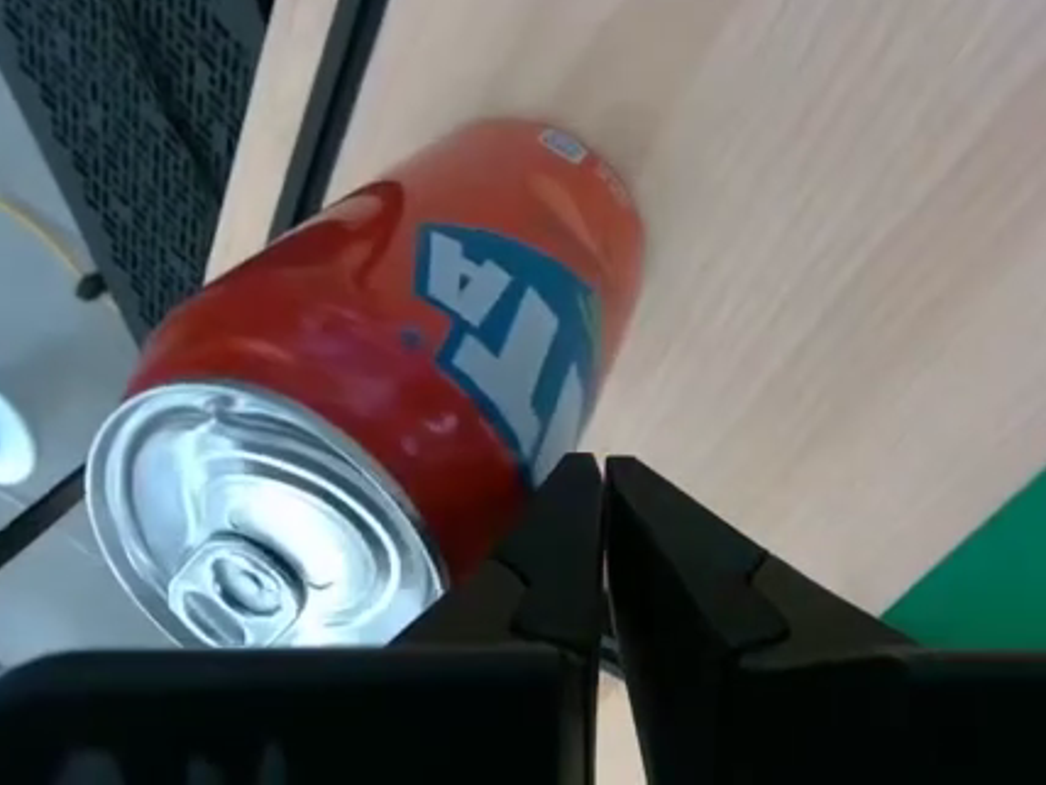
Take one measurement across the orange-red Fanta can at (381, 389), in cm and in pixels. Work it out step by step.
Physical size ~ 12.2 cm
Edge pixels: (136, 600), (622, 183)
Size in the image = sqrt((622 - 136)**2 + (600 - 183)**2) = 640 px
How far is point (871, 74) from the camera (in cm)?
15.8
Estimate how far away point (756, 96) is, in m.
0.165
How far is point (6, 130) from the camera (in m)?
1.348
